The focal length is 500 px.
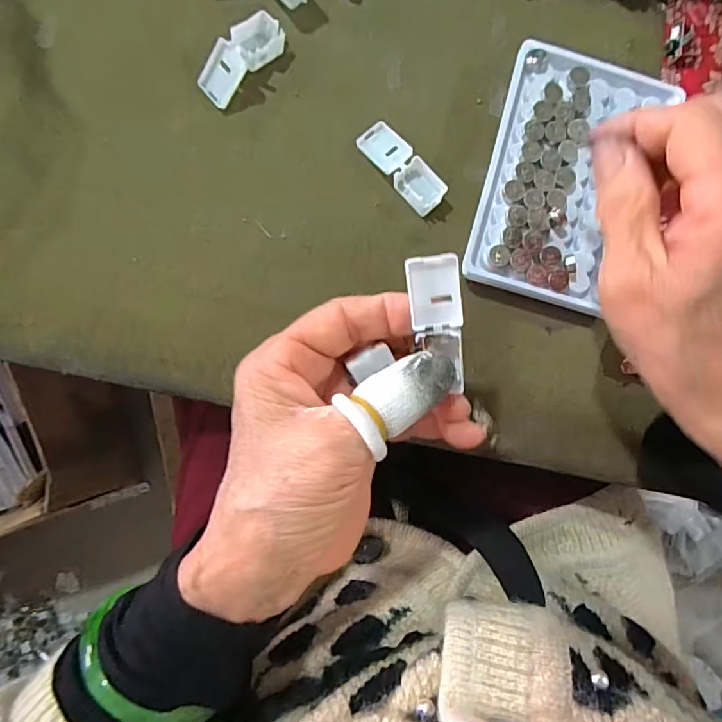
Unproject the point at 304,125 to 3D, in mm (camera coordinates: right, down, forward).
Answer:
(-31, -129, 286)

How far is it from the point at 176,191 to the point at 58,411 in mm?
558

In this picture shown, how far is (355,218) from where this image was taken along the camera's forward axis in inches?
11.14

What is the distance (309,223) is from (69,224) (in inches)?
4.94

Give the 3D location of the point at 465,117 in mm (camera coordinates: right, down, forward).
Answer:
(59, -137, 289)

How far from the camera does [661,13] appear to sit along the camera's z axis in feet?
0.97

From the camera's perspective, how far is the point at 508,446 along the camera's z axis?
276 millimetres

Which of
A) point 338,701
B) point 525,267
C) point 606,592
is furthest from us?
point 606,592

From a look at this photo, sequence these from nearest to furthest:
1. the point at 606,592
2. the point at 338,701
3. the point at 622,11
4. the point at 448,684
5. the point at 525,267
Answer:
1. the point at 448,684
2. the point at 338,701
3. the point at 525,267
4. the point at 622,11
5. the point at 606,592

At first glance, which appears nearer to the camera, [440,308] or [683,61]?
[440,308]

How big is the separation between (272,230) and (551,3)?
209mm

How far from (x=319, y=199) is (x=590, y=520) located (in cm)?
27.5

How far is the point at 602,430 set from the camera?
27.7cm

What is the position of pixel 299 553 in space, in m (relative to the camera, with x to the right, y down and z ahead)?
(-0.022, 0.071, 0.180)

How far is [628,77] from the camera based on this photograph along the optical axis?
0.28 m

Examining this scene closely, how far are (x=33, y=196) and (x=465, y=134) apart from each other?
0.772 ft

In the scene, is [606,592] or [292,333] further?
[606,592]

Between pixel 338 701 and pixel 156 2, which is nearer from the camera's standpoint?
pixel 338 701

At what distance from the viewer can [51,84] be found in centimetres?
28.3

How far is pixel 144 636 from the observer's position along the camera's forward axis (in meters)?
0.20

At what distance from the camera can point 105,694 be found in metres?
0.20

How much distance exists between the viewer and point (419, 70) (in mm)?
290

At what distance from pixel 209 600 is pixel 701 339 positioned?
0.21 metres
